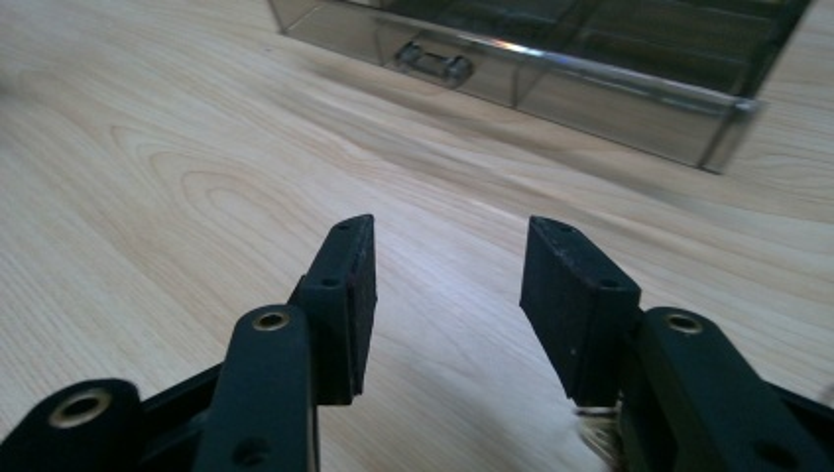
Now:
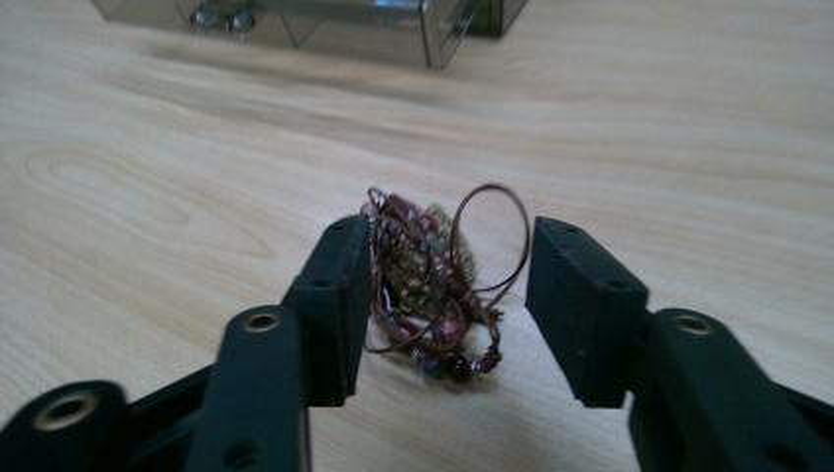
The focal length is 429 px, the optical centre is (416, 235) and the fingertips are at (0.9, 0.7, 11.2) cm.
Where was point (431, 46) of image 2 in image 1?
[724, 145]
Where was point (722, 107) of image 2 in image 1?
out of view
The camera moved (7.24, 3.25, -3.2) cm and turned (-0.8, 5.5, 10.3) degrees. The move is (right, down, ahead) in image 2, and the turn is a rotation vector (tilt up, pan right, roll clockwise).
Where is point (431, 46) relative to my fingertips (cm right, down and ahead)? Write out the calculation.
Same point in image 1: (724, 145)
Lens distortion: small
Corrected for the turn = (724, 145) rotated by (0.8, -5.5, -10.3) degrees = (647, 97)
Parallax in x = 647 - 431 = 216 px
Pixels from centre = 647 - 416 = 231 px
Depth = (focal length * move right - pixels from centre * move ahead) / parallax = (429 * 7.24 - 231 * (-3.2)) / 216 = (3105.96 - (-739.2)) / 216 = 3845.16 / 216 = 17.8 cm
Right of the camera = (x - centre x) * depth / focal length = (431 - 416) * 17.8 / 429 = 0.6 cm
Down from the camera = (y - centre y) * depth / focal length = (46 - 235) * 17.8 / 429 = -7.8 cm
Offset = (right, down, depth) - fingertips = (0.6, -7.8, 17.8) - (0.9, 0.7, 11.2) = (-0.3, -8.5, 6.6) cm
Between the fingers? no
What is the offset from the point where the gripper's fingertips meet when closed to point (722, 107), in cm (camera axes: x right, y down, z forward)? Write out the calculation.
Same point in image 1: out of view, so can't triangulate
Depth ~ 19.5 cm
Right of the camera ~ 14.1 cm
Down from the camera ~ -5.9 cm
Offset = (right, down, depth) - fingertips = (14.1, -5.9, 19.5) - (0.9, 0.7, 11.2) = (13.2, -6.6, 8.3) cm
Between the fingers? no
